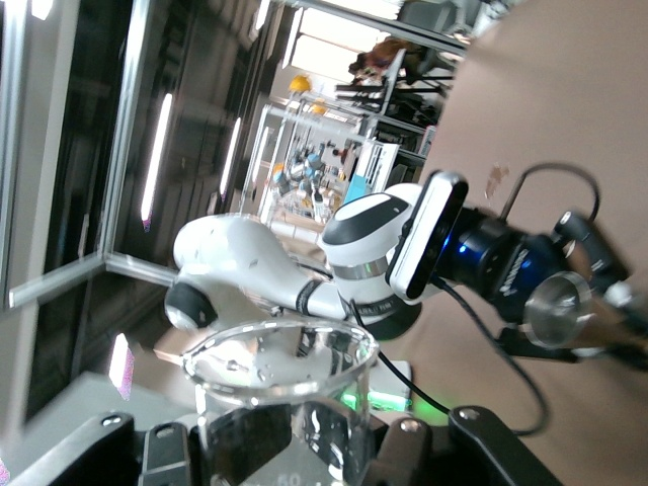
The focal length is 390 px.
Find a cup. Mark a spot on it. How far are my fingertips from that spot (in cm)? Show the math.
Where the fingertips would meet: pixel (300, 387), depth ~ 16.4 cm
Cup: pixel (281, 384), depth ~ 10.2 cm
Forward = object depth - fingertip depth = 10.2 - 16.4 = -6.2 cm
Right of the fingertips ~ -0.1 cm
Down from the fingertips ~ -2.3 cm
Total distance = sqrt(forward**2 + right**2 + down**2) = sqrt((-6.2)**2 + (-0.1)**2 + (-2.3)**2) = 6.6 cm
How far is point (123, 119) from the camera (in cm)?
143.5
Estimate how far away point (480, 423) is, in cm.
9.8
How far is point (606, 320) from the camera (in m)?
0.281
